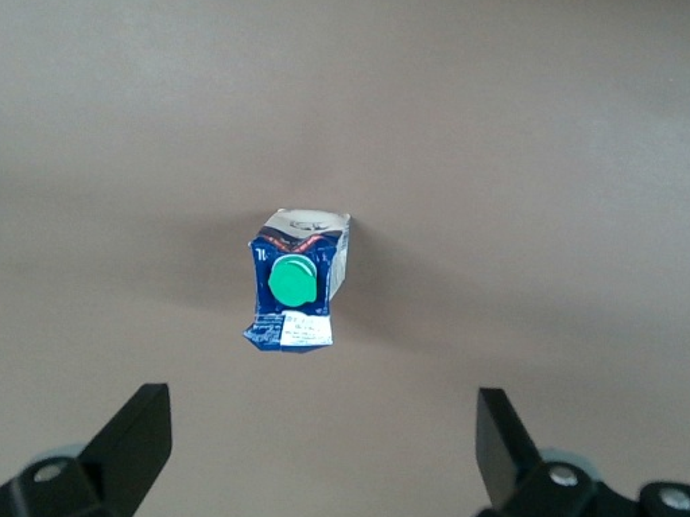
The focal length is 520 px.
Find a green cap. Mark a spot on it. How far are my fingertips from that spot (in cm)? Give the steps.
Where the fingertips would meet: pixel (328, 400), depth ≈ 16.4 cm
Green cap: pixel (293, 282), depth ≈ 33.4 cm
Ahead = object depth - fingertip depth = 33.4 - 16.4 = 17.0 cm
Right of the fingertips ≈ -3.4 cm
Down from the fingertips ≈ -1.4 cm
Distance = sqrt(ahead^2 + right^2 + down^2) = sqrt(17.0^2 + (-3.4)^2 + (-1.4)^2) = 17.4 cm
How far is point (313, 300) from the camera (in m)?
0.342
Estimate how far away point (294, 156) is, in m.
0.536
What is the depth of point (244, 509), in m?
0.579
